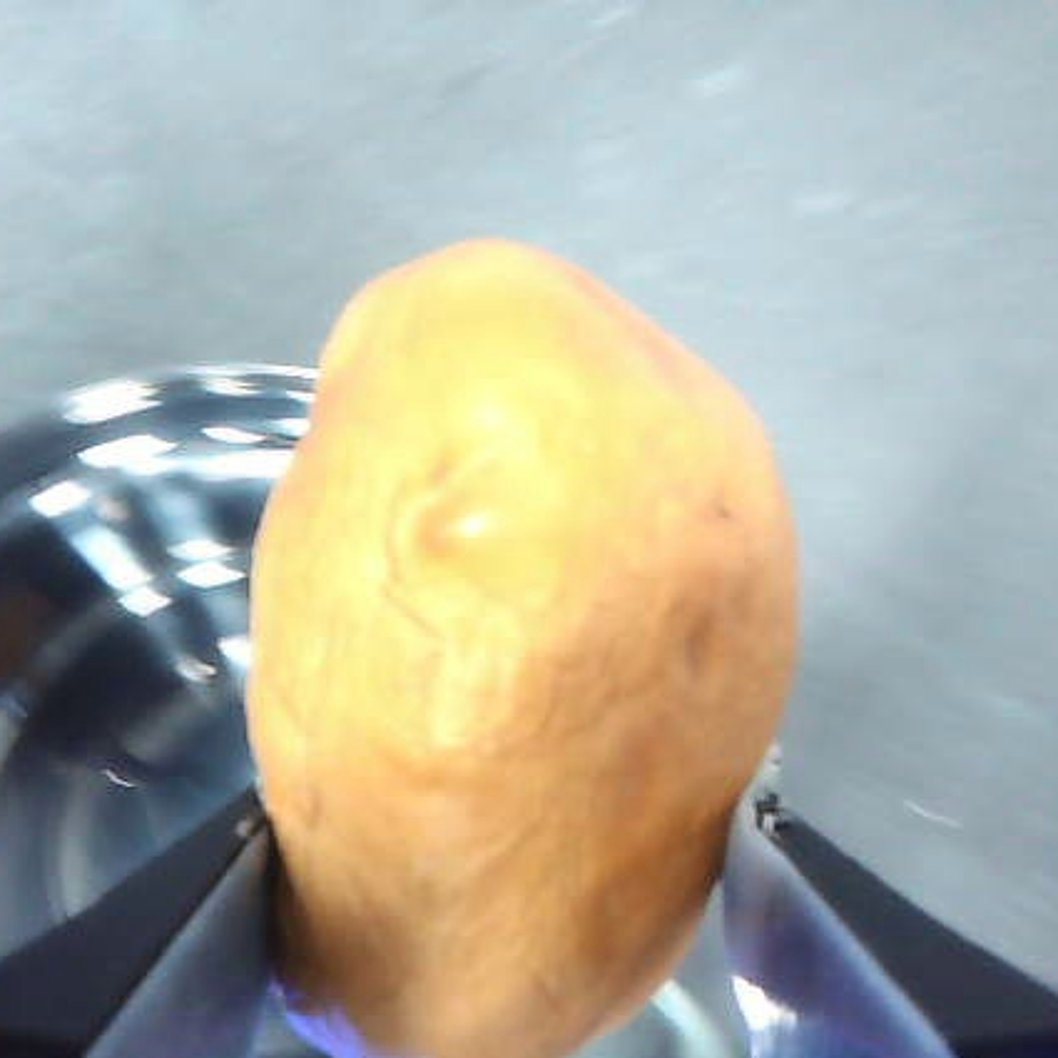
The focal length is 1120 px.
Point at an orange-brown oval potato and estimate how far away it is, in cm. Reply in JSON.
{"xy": [526, 553], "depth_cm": 9.5}
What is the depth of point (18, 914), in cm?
35.9
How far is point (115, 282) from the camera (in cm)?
48.9
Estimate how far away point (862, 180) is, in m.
0.51
